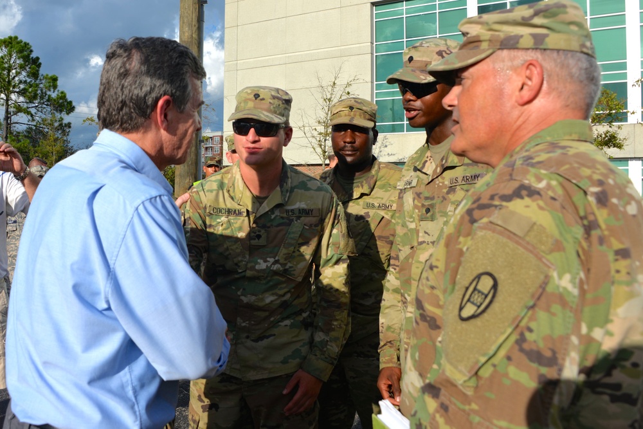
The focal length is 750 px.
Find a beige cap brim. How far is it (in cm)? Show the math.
Location: (458, 63)
Endpoints: (431, 75), (495, 47)
Size in the image = sqrt((495 - 431)**2 + (75 - 47)**2) = 70 px
Actual size ~ 12.3 cm
Depth = focal length * actual size / size in the image = 750 * 12.3 / 70 = 131.8 cm
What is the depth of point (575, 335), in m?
1.179
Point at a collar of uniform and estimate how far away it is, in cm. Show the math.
Location: (553, 136)
Endpoints: (496, 166), (589, 124)
Size in the image = sqrt((589 - 496)**2 + (166 - 124)**2) = 102 px
Actual size ~ 17.5 cm
Depth = focal length * actual size / size in the image = 750 * 17.5 / 102 = 128.7 cm
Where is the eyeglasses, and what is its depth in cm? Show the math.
Location: (258, 128)
Endpoints: (232, 127), (287, 126)
Size in the image = sqrt((287 - 232)**2 + (127 - 126)**2) = 55 px
Actual size ~ 15.1 cm
Depth = focal length * actual size / size in the image = 750 * 15.1 / 55 = 205.9 cm
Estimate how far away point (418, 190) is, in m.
1.989
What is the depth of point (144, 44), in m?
1.466
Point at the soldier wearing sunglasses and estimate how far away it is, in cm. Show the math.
Location: (418, 203)
Endpoints: (393, 401), (442, 38)
Size in the image = sqrt((442 - 393)**2 + (401 - 38)**2) = 366 px
Actual size ~ 97.2 cm
Depth = focal length * actual size / size in the image = 750 * 97.2 / 366 = 199.2 cm
